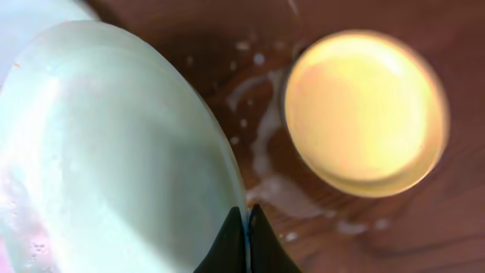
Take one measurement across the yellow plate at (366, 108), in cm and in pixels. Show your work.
True size: about 19.2 cm
Edges: (305, 52), (427, 174)
Apparent size = sqrt((427 - 305)^2 + (174 - 52)^2) = 173 px
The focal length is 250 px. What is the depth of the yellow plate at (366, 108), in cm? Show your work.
Depth = focal length * true size / apparent size = 250 * 19.2 / 173 = 27.7 cm
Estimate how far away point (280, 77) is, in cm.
28.9
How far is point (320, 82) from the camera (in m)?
0.285
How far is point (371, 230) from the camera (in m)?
0.262
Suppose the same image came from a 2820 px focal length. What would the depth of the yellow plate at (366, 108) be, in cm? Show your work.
Depth = focal length * true size / apparent size = 2820 * 19.2 / 173 = 313.0 cm
